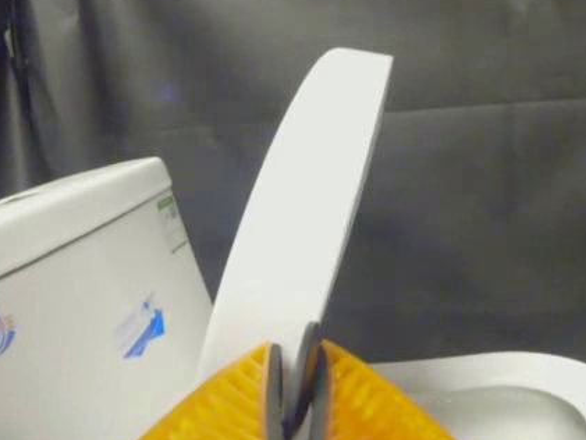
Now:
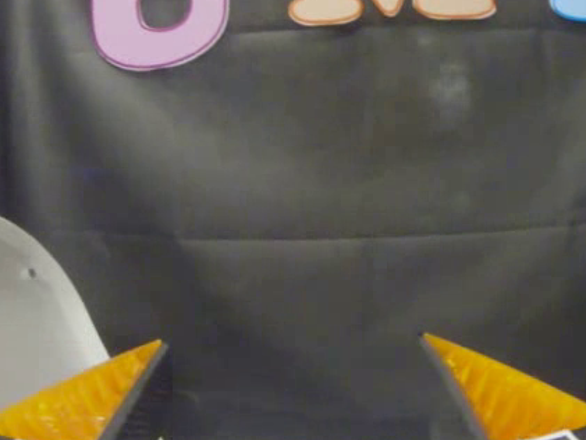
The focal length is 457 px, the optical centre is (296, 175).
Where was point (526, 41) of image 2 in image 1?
out of view
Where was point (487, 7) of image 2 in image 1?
out of view
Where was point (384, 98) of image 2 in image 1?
out of view
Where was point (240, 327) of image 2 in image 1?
[375, 215]
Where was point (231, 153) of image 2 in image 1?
[352, 25]
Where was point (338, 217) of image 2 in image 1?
[474, 86]
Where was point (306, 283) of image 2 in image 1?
[446, 159]
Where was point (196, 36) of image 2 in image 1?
out of view
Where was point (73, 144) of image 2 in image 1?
[171, 36]
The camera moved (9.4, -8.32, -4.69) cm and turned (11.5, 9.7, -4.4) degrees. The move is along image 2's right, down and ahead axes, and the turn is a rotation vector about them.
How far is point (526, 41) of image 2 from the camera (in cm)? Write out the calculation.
In image 1: out of view, so can't triangulate
Depth by eye ≈ 71.5 cm
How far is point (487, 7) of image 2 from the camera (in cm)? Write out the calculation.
In image 1: out of view, so can't triangulate
Depth by eye ≈ 72.0 cm
